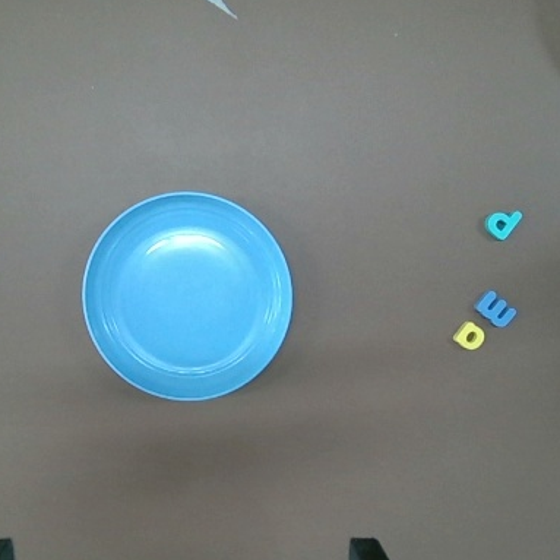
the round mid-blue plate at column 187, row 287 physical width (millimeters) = 197
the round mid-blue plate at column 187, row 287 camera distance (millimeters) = 550
